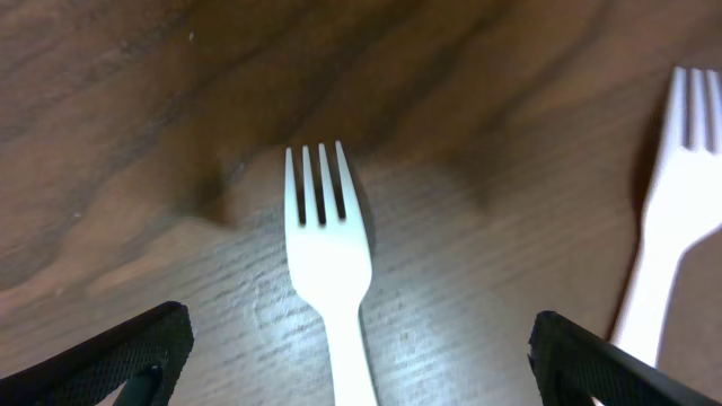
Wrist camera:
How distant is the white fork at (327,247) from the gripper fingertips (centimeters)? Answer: About 3.0 centimeters.
